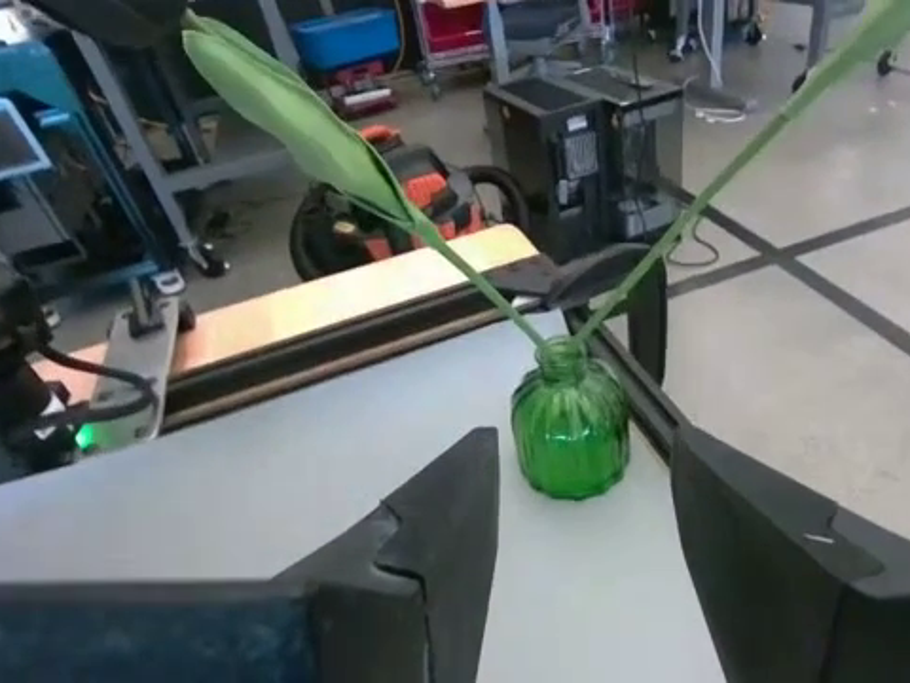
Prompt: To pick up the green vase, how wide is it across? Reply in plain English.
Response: Side to side, the width of the green vase is about 6.3 cm.

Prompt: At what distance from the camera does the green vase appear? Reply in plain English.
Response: The camera's distance to the green vase comes out to 31.7 cm.

